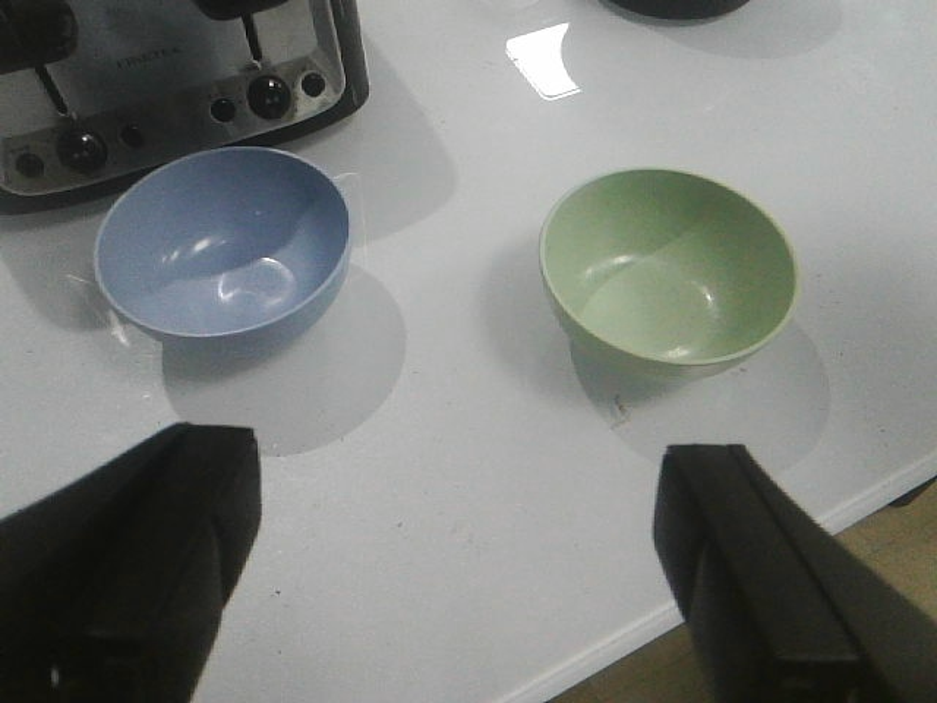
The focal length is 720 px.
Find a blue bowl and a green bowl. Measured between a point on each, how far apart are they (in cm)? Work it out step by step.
Blue bowl: pixel (229, 242), depth ≈ 43.8 cm
Green bowl: pixel (671, 277), depth ≈ 43.4 cm
Difference in the image plane ≈ 26.9 cm
Depth difference = 43.8 - 43.4 = 0.4 cm
Straight-line distance = √(difference in the image plane² + depth difference²) = √(26.9² + 0.4²) = 26.9 cm
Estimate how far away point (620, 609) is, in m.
0.329
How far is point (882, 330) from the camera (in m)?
0.420
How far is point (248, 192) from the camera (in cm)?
43.3
